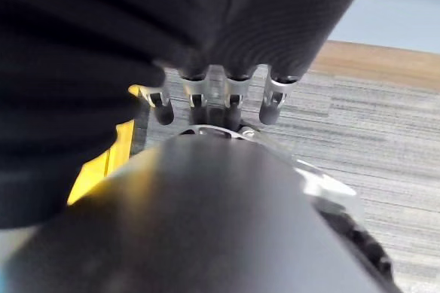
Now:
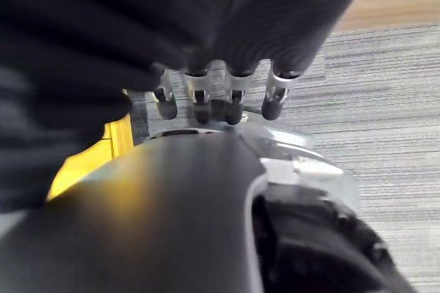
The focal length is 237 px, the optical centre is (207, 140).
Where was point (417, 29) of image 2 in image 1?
[419, 93]
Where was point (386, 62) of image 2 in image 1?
[385, 116]
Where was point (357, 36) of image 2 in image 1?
[365, 85]
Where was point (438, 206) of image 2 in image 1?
[404, 261]
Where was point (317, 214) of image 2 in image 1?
on the gripper
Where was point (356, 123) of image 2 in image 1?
[347, 165]
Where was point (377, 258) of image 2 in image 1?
on the gripper
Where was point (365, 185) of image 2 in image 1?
hidden
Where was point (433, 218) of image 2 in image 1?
[397, 270]
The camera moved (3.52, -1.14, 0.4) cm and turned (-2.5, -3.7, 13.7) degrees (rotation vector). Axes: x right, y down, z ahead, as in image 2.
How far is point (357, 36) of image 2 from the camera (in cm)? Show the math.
Same point in image 1: (365, 85)
Lens distortion: small
With the camera's turn undone = (365, 85) rotated by (2.5, 3.7, -13.7) degrees = (370, 31)
Disparity in x = 370 - 357 = 13 px
Pixels from centre = 370 - 207 = 163 px
Depth = (focal length * move right - pixels from centre * move ahead) / disparity = (237 * 3.52 - 163 * 0.4) / 13 = (834.24 - 65.2) / 13 = 769.04 / 13 = 59.2 cm
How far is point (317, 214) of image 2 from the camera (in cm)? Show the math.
Same point in image 1: it moves with the camera, so can't triangulate
Estimated depth ≈ 7.2 cm
